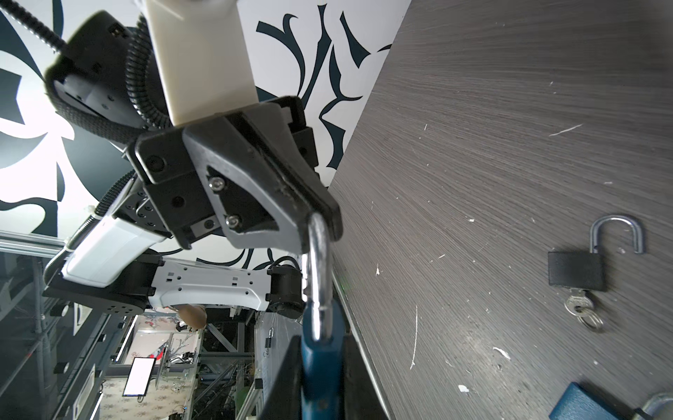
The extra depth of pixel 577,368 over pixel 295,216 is 10.6 cm.
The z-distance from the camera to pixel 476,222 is 28.5 cm.
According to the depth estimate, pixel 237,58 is 11.7 cm from the camera.
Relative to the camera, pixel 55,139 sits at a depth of 52.0 cm.
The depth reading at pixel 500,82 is 29.8 cm.
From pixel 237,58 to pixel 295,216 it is 8.7 cm.
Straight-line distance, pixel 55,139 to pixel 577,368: 90.2 cm.
